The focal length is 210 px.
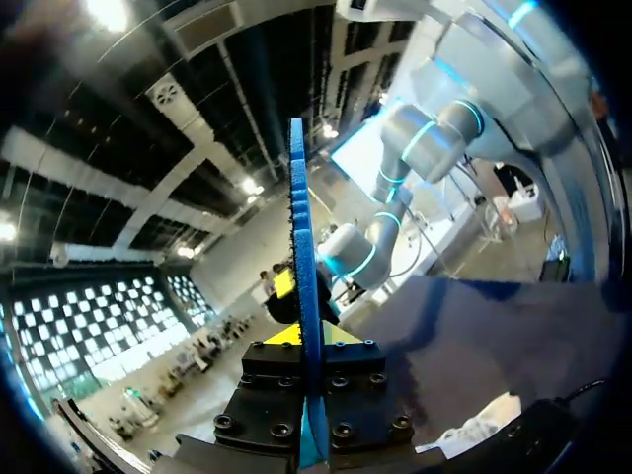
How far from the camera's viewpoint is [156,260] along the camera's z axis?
6.87 metres

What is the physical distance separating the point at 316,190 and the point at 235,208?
3.49 metres

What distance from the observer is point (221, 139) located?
5.27 meters

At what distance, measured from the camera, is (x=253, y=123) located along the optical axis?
5451mm

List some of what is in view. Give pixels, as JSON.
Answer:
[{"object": "insole", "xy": [298, 257]}]

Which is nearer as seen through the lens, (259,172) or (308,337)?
(308,337)

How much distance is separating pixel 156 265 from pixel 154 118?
20.918ft

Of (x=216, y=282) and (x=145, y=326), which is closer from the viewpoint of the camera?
(x=145, y=326)

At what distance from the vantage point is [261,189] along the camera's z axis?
812.8 centimetres

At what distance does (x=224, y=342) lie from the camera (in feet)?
24.24

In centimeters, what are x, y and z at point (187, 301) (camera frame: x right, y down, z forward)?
(-566.9, 265.8, 781.2)

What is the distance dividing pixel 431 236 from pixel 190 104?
577.0cm

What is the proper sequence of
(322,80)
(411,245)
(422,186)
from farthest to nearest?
(322,80), (411,245), (422,186)

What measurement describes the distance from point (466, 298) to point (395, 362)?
30.9cm

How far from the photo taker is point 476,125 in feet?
1.19

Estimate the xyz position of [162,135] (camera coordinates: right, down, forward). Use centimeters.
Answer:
(-394.5, -276.4, 383.1)

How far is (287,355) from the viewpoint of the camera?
0.08 m

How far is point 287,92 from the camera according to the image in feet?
16.69
